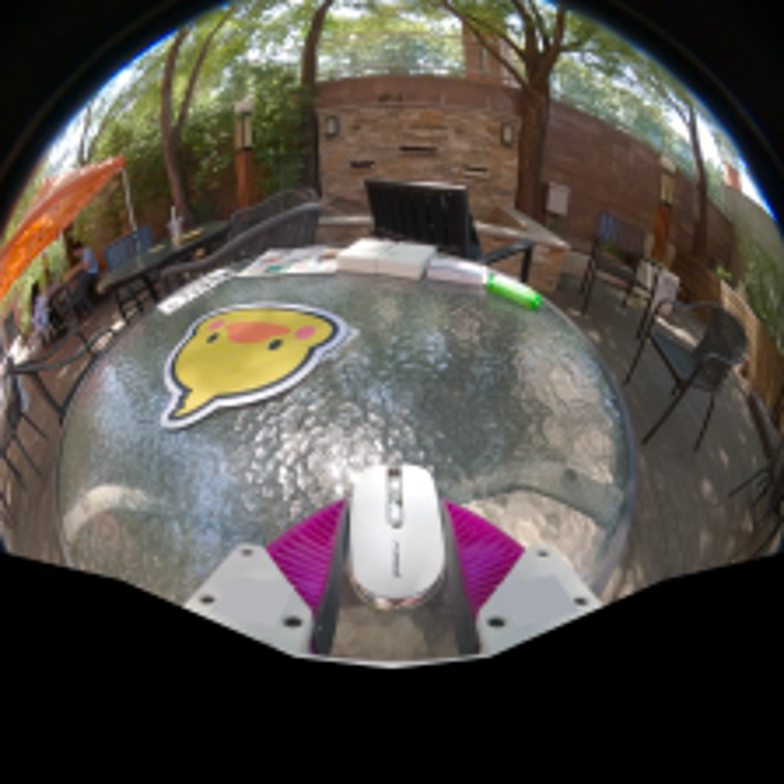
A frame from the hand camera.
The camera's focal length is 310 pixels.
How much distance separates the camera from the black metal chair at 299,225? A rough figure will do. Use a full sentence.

The distance from the camera to the black metal chair at 299,225 is 83 centimeters.

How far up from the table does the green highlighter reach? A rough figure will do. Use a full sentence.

The green highlighter stands 2 centimeters high.

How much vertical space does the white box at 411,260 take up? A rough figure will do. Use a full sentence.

In this pose, the height of the white box at 411,260 is 3 centimeters.

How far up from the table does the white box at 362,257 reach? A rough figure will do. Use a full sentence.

As it sits, the white box at 362,257 is 3 centimeters tall.

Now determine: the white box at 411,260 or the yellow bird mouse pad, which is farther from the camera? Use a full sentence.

Of the white box at 411,260 and the yellow bird mouse pad, the more distant from the viewpoint is the white box.

